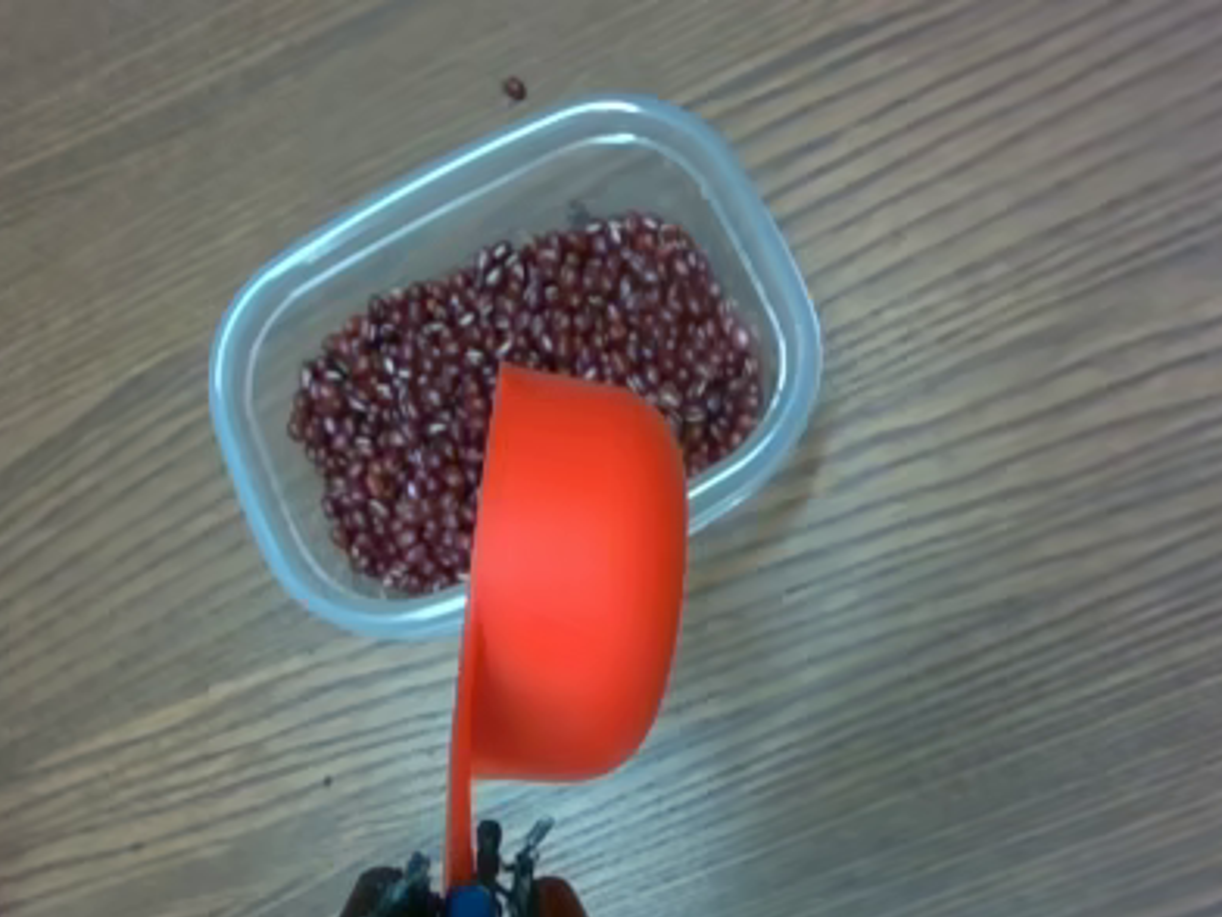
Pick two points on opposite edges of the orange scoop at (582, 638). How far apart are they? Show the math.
True span ≈ 2.6 cm
Opposite edges: (467, 625), (671, 649)
Apparent span = √((671 − 467)² + (649 − 625)²) = 205 px
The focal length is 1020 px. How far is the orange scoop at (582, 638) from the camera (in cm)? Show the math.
Distance from the camera = focal length × true span / apparent span = 1020 × 2.6 / 205 = 12.9 cm
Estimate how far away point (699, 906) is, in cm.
31.6
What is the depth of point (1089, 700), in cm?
29.7
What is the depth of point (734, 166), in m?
0.26
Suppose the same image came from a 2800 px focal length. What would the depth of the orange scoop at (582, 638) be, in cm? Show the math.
Distance from the camera = focal length × true span / apparent span = 2800 × 2.6 / 205 = 35.5 cm
